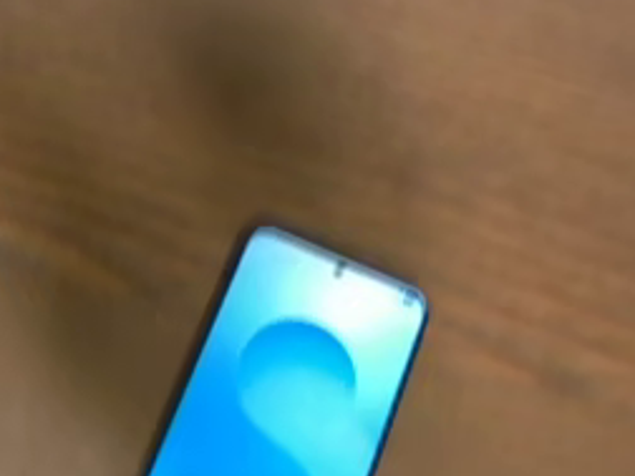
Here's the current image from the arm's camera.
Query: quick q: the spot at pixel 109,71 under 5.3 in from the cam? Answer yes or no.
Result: No.
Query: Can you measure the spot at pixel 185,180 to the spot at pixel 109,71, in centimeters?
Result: 5.4
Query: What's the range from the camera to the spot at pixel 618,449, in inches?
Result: 13.0
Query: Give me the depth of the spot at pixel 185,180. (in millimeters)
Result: 316
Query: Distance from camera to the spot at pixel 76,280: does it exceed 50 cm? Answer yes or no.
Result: No.
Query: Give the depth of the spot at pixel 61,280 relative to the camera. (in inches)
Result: 11.5
